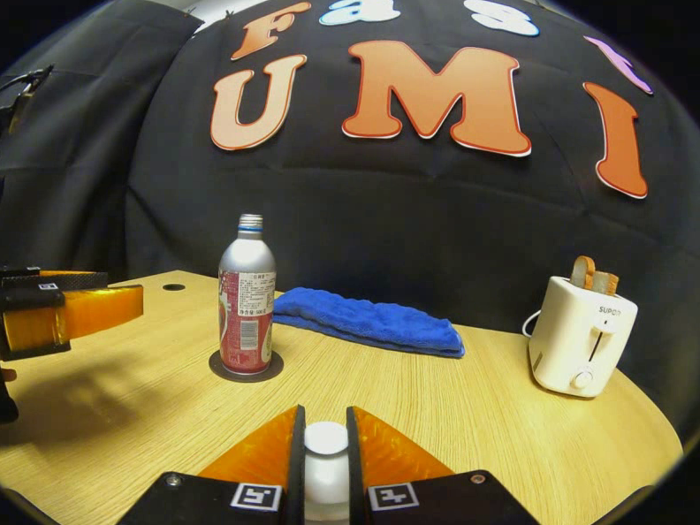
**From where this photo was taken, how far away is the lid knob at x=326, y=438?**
Its depth is about 10.6 cm.

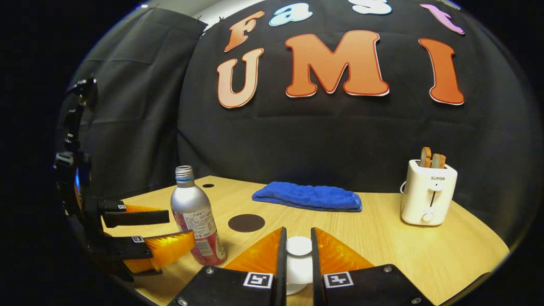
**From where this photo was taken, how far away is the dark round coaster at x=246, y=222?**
Its depth is about 39.1 cm.

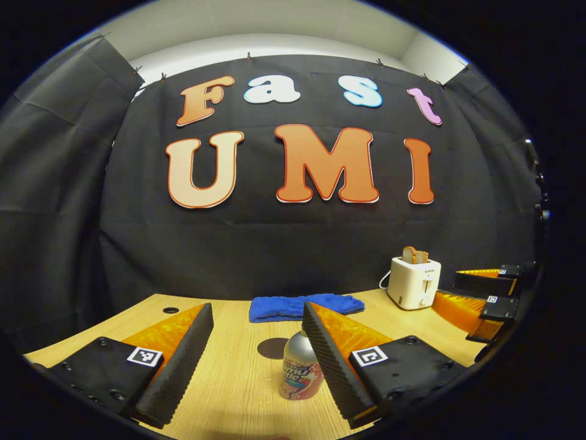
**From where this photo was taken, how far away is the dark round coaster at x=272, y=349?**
Its depth is about 34.6 cm.

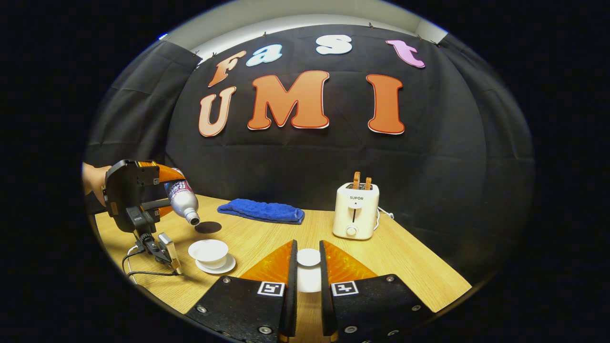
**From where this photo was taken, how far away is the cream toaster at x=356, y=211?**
Its depth is about 36.5 cm.

